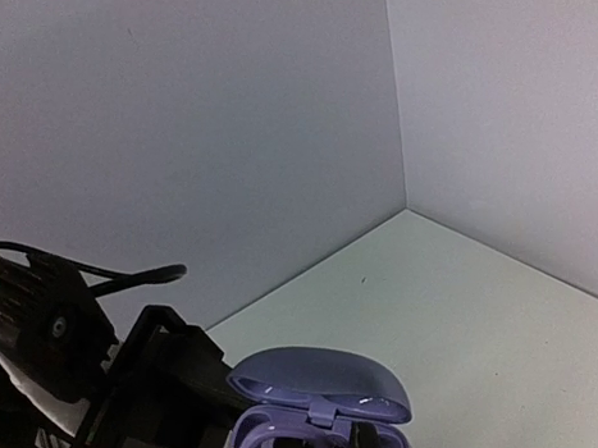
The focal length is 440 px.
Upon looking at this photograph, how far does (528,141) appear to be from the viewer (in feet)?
1.847

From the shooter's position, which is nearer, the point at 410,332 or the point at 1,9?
the point at 1,9

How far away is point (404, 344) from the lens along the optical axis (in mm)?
567

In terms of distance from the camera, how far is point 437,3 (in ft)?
1.880

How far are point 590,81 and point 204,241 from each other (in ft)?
1.833

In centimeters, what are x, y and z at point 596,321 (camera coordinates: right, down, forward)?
(41.3, 13.9, 50.8)

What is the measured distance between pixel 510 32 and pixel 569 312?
1.314ft

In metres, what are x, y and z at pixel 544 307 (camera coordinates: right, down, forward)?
(0.351, 0.122, 0.556)

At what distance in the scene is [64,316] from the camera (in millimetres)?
129

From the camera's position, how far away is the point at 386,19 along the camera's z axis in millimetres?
663

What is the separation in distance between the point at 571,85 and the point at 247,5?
432 mm

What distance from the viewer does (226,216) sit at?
623 millimetres

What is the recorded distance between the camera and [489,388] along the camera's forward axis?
1.558ft

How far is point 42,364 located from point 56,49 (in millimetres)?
423

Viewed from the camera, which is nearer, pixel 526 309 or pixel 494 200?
pixel 526 309

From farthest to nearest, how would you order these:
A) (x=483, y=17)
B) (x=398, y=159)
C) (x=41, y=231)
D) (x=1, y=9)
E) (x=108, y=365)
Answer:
(x=398, y=159) → (x=483, y=17) → (x=41, y=231) → (x=1, y=9) → (x=108, y=365)

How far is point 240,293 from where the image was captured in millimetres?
683

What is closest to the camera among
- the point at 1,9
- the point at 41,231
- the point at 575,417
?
the point at 1,9

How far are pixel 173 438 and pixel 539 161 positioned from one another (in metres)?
0.587

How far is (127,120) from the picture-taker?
494 mm

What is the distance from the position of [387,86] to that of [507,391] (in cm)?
51.4

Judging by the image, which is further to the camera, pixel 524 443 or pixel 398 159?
pixel 398 159

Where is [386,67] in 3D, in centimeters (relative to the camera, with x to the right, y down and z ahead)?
(14.4, -26.4, 70.0)
